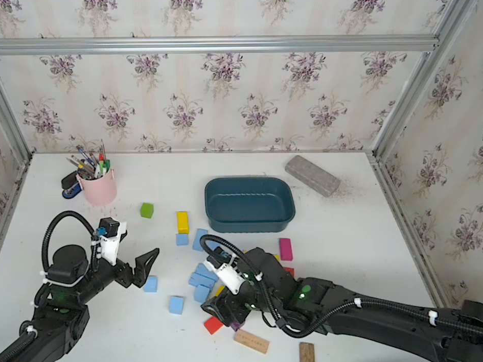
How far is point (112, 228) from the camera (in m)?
0.703
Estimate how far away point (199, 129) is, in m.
1.205
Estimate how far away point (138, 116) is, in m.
1.161
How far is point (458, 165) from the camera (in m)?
0.936
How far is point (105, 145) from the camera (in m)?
1.227
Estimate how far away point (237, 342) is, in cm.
84.6
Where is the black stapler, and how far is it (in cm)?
(71, 185), 108.6 cm
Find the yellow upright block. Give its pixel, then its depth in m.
(182, 218), 1.050 m
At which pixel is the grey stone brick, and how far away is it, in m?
(312, 174), 1.137 m
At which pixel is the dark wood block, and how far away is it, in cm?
(306, 349), 82.7 cm
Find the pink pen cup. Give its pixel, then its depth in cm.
(101, 191), 103.3 cm
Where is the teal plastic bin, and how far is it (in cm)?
(233, 204), 110.0 cm
